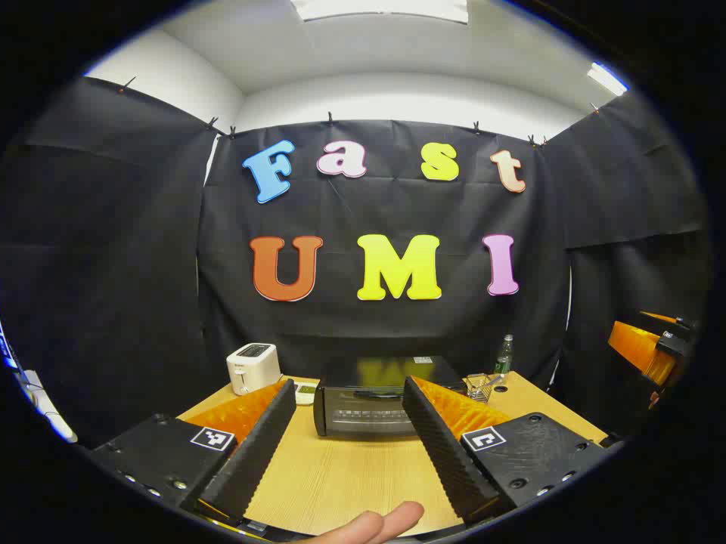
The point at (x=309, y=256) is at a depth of 911 millimeters.
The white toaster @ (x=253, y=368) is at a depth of 570 millimeters.
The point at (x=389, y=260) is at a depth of 907 millimeters.
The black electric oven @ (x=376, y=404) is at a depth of 424 millimeters.
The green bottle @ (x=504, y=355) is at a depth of 636 millimeters.
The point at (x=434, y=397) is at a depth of 115 millimeters.
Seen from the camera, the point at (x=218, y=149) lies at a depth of 919 millimeters.
